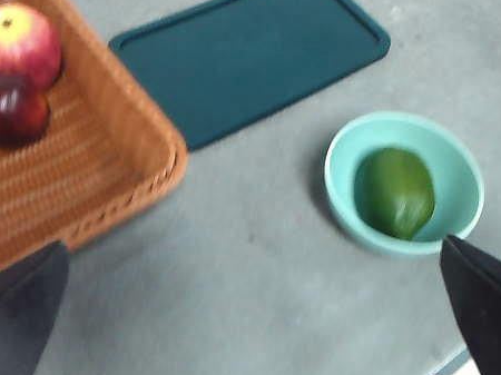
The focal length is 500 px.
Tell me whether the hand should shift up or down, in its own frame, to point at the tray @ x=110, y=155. down
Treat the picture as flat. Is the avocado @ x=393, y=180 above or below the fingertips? above
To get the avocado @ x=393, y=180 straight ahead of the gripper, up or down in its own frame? down
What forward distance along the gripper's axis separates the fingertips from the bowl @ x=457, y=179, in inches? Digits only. 10.5
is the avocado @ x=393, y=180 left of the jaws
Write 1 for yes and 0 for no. 0
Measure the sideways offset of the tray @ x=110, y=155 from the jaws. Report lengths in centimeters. left by 12.7
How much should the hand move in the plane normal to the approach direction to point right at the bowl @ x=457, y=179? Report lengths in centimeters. right by 16.1; down by 11.0
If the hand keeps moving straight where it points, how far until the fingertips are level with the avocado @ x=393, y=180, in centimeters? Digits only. 25.5
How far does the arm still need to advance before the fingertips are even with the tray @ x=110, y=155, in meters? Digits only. 0.296
